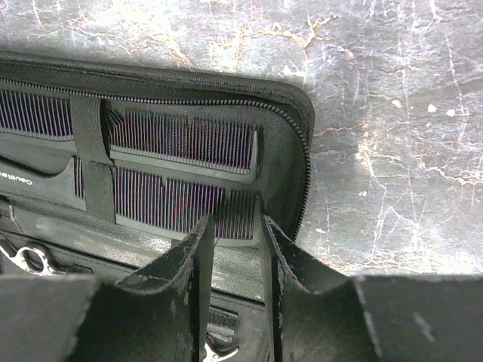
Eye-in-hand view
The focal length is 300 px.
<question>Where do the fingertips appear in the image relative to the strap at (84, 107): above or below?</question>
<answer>The fingertips appear below the strap at (84, 107) in the image.</answer>
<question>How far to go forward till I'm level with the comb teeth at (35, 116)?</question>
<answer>4.8 cm or so.</answer>
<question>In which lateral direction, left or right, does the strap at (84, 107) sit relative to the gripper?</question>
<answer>I'm going with left.</answer>
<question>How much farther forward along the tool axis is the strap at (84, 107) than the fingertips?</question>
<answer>Something like 4.2 cm.</answer>
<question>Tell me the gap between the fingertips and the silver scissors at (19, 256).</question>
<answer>approx 17.1 cm</answer>
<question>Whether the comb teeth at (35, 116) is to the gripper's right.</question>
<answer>no</answer>
